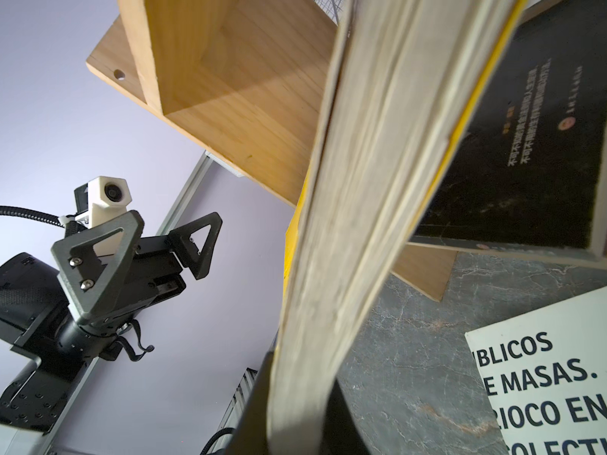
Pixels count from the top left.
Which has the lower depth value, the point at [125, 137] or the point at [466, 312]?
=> The point at [466, 312], by the look of it.
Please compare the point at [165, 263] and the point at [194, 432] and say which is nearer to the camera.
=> That would be the point at [165, 263].
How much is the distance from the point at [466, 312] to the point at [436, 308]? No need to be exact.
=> Estimated: 4 cm.
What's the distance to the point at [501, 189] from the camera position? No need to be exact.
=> It's 14 cm away.
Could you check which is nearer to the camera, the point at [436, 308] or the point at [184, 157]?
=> I'd say the point at [436, 308].
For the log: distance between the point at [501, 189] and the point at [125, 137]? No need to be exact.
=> Close to 72 cm.
